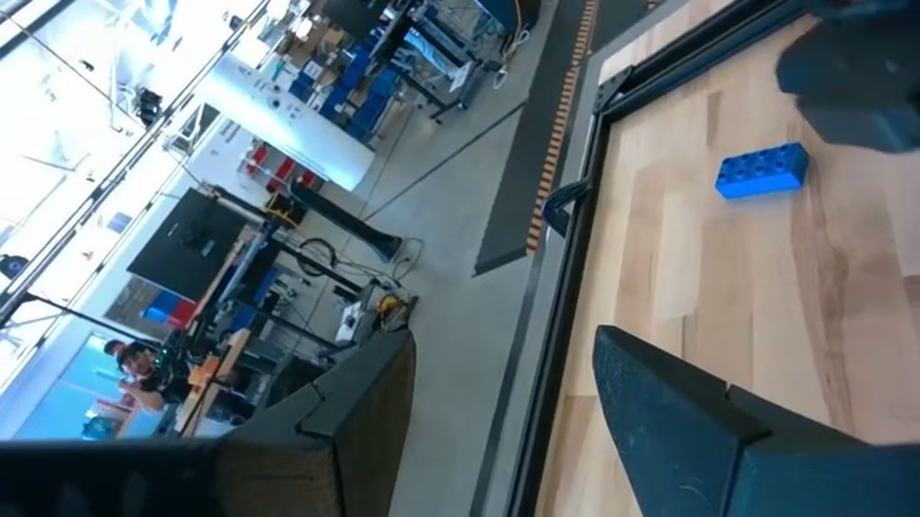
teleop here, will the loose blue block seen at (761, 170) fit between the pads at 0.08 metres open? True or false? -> True
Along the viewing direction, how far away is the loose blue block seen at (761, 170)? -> ~38.6 centimetres
